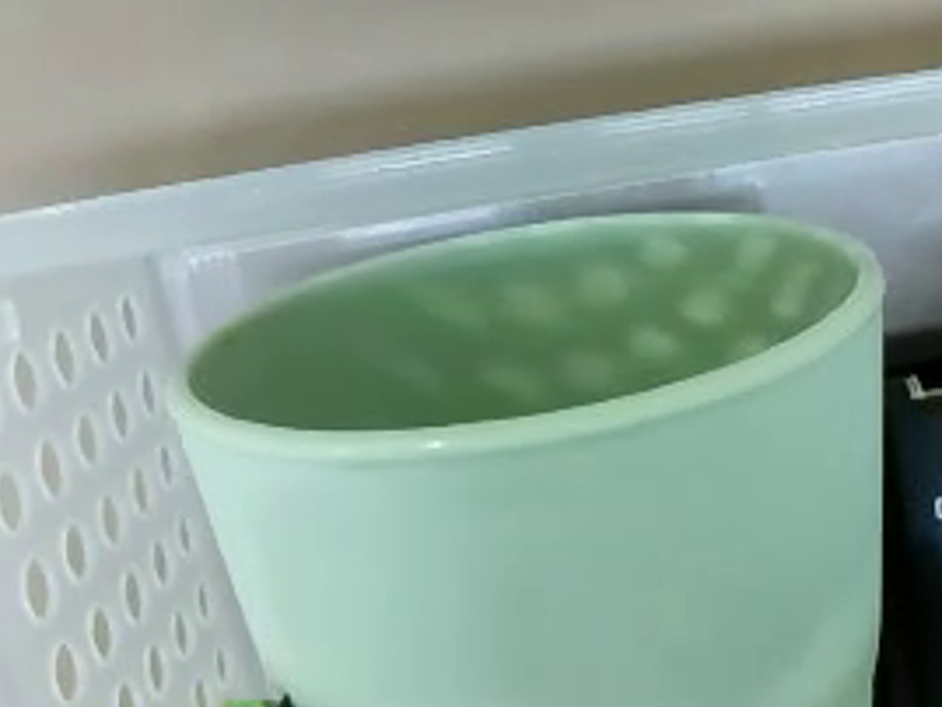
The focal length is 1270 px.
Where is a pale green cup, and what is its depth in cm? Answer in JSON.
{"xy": [541, 481], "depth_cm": 10.9}
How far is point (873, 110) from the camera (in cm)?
12.7
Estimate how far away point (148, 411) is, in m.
0.188
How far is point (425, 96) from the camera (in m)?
0.200
